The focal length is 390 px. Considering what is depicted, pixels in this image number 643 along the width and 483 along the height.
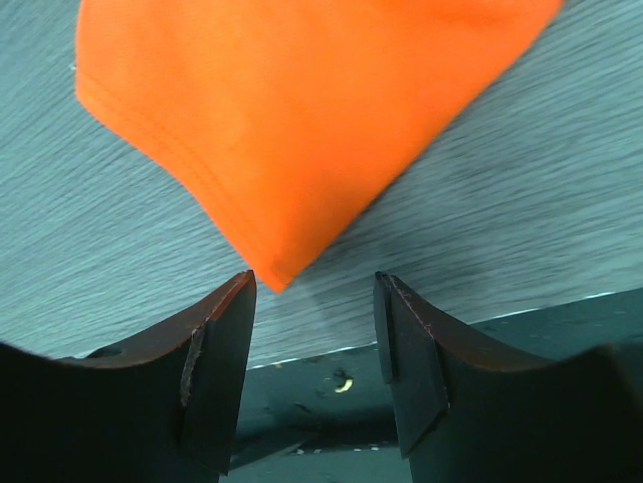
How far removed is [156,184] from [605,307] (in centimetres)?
19.1

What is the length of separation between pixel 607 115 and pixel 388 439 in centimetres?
14.2

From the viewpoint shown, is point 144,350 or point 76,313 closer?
point 144,350

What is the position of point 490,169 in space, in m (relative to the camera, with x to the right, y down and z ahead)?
(0.057, -0.024, 0.132)

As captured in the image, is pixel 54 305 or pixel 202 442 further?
pixel 54 305

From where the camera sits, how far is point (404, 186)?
0.144 meters

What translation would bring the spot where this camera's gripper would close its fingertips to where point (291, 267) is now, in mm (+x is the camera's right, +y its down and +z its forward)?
(-10, -7, 14)

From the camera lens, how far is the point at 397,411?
12.4cm

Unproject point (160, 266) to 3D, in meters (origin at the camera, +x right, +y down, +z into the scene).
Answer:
(-0.082, 0.013, 0.197)

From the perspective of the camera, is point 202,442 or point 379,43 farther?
point 379,43

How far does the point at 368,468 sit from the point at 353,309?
0.070m

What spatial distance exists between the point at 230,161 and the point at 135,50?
0.060 m

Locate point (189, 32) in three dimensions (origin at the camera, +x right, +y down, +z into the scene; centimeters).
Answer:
(-5.4, -8.4, 15.7)

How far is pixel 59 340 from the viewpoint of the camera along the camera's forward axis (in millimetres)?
239

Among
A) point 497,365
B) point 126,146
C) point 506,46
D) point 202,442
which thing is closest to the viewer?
point 497,365

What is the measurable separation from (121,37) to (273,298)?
125 millimetres

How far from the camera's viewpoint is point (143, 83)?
164mm

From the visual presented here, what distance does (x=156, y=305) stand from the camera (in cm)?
20.2

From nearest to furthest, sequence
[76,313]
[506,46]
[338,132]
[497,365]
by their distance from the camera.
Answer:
[497,365] → [506,46] → [338,132] → [76,313]

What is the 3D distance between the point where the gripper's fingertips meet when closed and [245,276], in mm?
27

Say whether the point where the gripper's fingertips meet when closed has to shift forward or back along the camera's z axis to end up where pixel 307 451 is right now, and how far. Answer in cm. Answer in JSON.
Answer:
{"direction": "forward", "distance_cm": 2.9}

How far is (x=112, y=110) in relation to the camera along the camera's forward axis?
0.555 feet

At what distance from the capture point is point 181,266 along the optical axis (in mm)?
192

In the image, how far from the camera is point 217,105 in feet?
0.526

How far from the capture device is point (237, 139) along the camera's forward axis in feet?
0.523

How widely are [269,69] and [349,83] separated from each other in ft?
0.107

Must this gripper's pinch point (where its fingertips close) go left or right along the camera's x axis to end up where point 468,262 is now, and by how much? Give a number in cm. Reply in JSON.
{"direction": "right", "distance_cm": 5.4}
